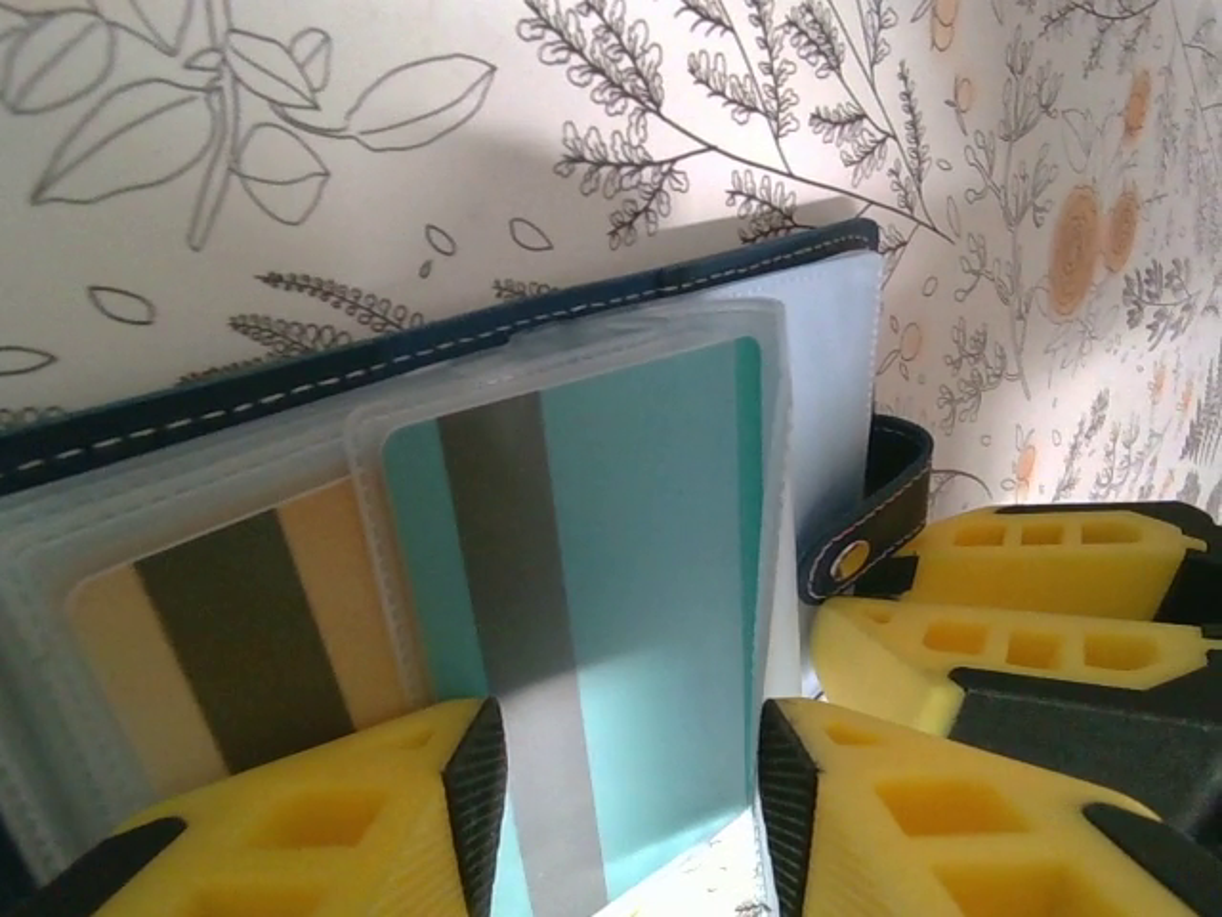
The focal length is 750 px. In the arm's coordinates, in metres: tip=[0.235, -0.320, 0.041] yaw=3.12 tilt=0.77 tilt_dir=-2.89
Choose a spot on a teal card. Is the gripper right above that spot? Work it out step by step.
Teal card: pixel (579, 516)
Spot straight below the gripper: (566, 690)
Error right in the picture: about 0.002 m
Error up in the picture: about 0.026 m
Picture right, in the arm's axes = (cos(yaw), sin(yaw)) = (cos(3.12), sin(3.12)) = (-1.000, 0.022)
Picture up, in the arm's axes = (-sin(yaw), cos(yaw)) = (-0.022, -1.000)
Move = error right * picture right + error up * picture up = 0.002 * (-1.000, 0.022) + 0.026 * (-0.022, -1.000) = (-0.003, -0.026) m
Goal = tip + move = (0.235, -0.320) + (-0.003, -0.026) = (0.232, -0.346) m
Distance to move = sqrt((-0.003)^2 + (-0.026)^2) = 0.026 m
Lined up (within 0.02 m)? 0.026 >= 0.02, so no
